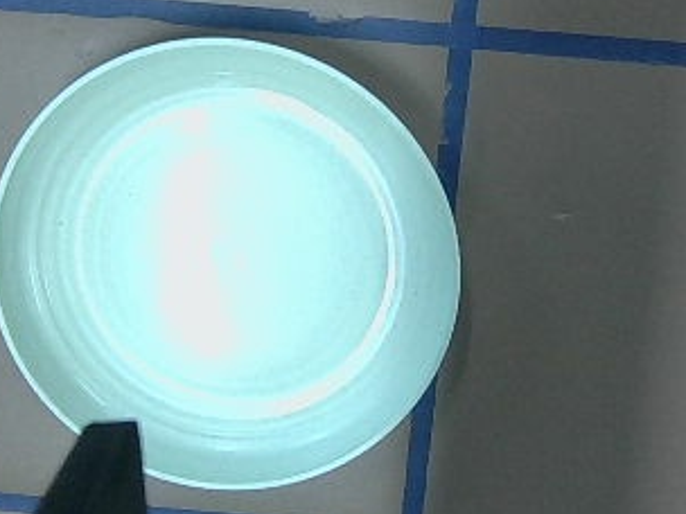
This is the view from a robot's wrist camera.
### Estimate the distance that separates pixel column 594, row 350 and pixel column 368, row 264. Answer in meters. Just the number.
0.11

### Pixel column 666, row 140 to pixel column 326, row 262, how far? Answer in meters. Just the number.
0.15

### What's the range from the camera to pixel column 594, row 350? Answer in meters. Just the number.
0.47

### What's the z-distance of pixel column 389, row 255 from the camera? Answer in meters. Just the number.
0.45

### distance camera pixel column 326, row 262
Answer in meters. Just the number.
0.46

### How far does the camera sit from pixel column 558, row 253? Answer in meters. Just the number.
0.46

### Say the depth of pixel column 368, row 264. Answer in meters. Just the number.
0.46

